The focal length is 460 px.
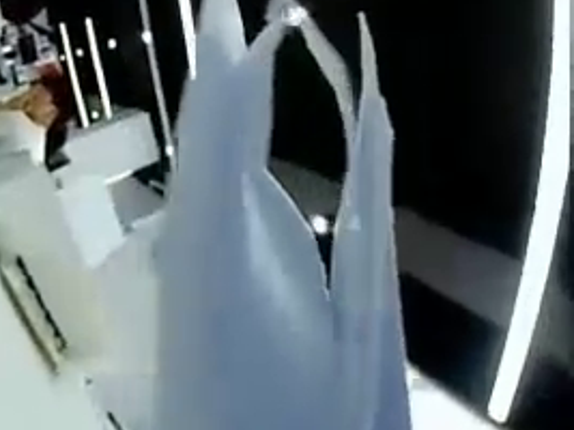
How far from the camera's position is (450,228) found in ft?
9.06

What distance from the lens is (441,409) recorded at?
294.6 centimetres

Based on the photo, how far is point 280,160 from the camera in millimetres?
4191

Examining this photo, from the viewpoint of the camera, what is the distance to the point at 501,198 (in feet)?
7.80

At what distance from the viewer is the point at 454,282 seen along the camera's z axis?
2.83m

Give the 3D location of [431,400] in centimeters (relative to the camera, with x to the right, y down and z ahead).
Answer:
(107.6, 135.7, 304.6)

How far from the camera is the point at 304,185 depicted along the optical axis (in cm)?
400.5

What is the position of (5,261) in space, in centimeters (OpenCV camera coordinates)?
(-34.3, 3.8, 47.4)

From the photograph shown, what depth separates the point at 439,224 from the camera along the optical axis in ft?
9.29

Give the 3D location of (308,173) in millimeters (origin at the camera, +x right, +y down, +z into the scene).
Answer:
(182, -363, 3906)

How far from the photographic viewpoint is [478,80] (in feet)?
7.56

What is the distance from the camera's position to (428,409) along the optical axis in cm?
298.0
